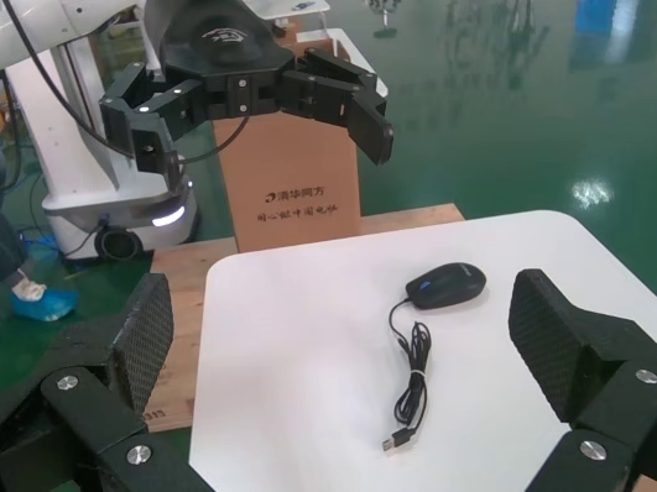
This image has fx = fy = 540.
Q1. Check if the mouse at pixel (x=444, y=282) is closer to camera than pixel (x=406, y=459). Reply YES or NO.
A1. NO

